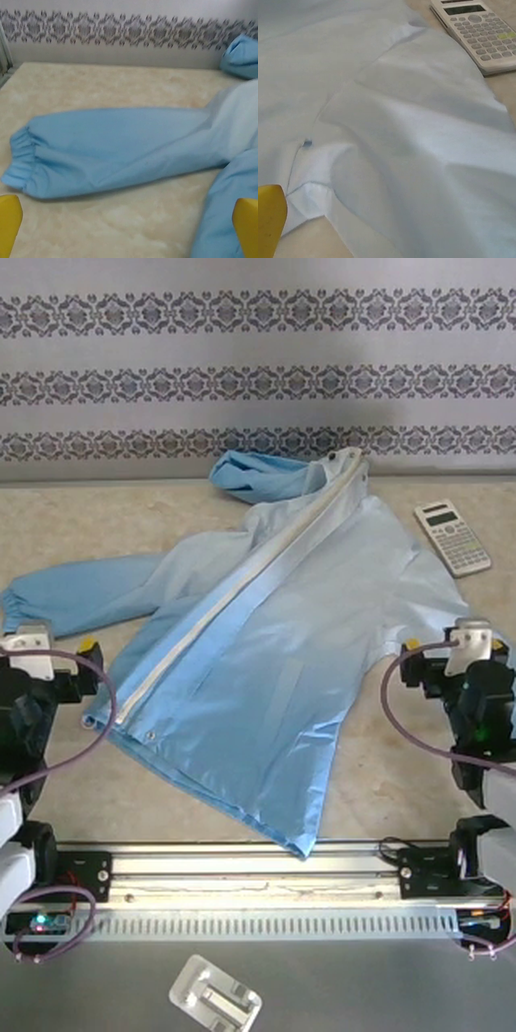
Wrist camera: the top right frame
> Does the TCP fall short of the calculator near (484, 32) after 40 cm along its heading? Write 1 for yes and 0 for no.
0
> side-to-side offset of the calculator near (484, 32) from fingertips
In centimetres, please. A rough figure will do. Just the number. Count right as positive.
8
